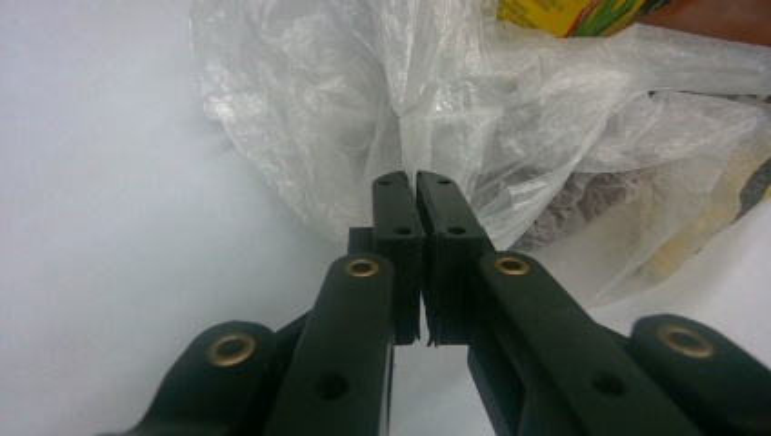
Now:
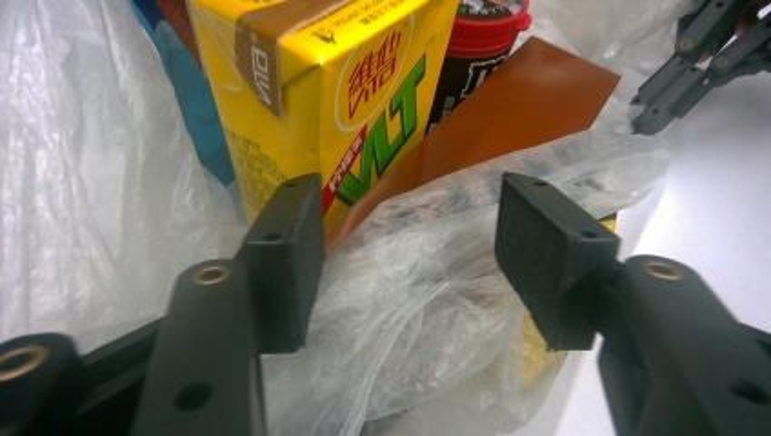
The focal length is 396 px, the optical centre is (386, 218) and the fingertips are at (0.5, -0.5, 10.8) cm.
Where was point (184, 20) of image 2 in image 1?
out of view
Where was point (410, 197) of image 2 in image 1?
[655, 47]
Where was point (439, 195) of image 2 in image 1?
[668, 53]
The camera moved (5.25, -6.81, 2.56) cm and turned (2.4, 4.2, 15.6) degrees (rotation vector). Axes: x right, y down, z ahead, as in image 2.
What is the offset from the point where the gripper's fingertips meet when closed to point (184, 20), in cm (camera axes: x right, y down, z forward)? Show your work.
In image 1: out of view, so can't triangulate
Estimated depth ≈ 12.1 cm
Right of the camera = (x − centre x) × depth ÷ focal length = (184 − 386) × 12.1 ÷ 396 = -6.2 cm
Down from the camera = (y − centre y) × depth ÷ focal length = (20 − 218) × 12.1 ÷ 396 = -6.0 cm
From the fingertips = (right, down, depth) − fingertips = (-6.2, -6.0, 12.1) − (0.5, -0.5, 10.8) = (-6.7, -5.5, 1.3) cm
Is that point where the fingertips would close? no
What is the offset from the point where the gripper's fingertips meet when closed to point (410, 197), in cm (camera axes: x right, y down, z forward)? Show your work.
In image 1: (655, 47)
Lens distortion: small
Without the rotation = (655, 47) rotated by (-2.4, -4.2, -15.6) degrees = (561, 15)
Shift in y = 15 − 197 = -182 px
Pixels from centre = 15 − 218 = -203 px
Depth = (focal length × move down − pixels from centre × move ahead) ÷ shift = (396 × (-6.81) − (-203) × 2.56) ÷ (-182) = (-2696.76 − (-519.68)) ÷ (-182) = -2177.08 ÷ (-182) = 12.0 cm
Right of the camera = (x − centre x) × depth ÷ focal length = (410 − 386) × 12.0 ÷ 396 = 0.7 cm
Down from the camera = (y − centre y) × depth ÷ focal length = (197 − 218) × 12.0 ÷ 396 = -0.6 cm
From the fingertips = (right, down, depth) − fingertips = (0.7, -0.6, 12.0) − (0.5, -0.5, 10.8) = (0.2, -0.1, 1.2) cm
Is that point where the fingertips would close? maybe
